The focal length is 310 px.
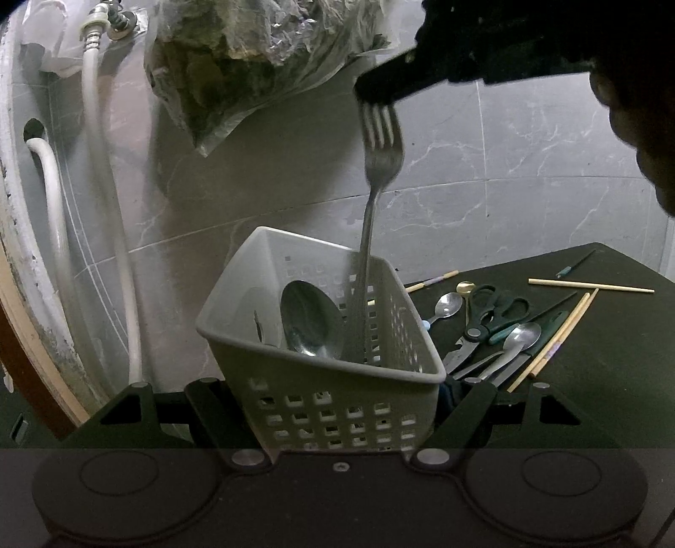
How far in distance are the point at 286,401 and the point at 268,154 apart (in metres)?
0.34

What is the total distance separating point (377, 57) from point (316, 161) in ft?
0.55

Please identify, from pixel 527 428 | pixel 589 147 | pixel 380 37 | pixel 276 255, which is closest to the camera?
pixel 527 428

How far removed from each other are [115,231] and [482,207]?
52.4cm

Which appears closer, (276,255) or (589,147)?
(276,255)

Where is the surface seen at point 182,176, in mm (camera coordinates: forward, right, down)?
(354, -208, -146)

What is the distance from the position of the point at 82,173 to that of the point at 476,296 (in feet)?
1.92

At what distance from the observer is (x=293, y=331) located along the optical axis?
193mm

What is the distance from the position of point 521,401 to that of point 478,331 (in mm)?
259

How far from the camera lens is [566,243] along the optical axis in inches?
19.72

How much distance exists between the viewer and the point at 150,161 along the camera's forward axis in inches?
13.19

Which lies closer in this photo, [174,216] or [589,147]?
[174,216]

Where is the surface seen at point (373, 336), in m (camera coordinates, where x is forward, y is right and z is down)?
(0.205, 0.021, 0.031)

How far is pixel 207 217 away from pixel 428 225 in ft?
1.01

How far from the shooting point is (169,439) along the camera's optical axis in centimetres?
6.4

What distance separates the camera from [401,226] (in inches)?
17.17

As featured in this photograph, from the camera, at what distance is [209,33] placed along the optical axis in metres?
0.16

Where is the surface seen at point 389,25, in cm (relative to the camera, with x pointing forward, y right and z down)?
(24.9, 5.1, -28.4)

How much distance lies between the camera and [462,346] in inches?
12.45

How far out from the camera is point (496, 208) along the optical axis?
0.45 meters

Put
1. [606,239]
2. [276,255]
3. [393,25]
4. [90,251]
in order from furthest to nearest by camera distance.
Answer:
[606,239]
[90,251]
[393,25]
[276,255]

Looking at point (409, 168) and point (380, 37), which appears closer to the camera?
point (380, 37)

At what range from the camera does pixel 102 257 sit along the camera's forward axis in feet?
1.22
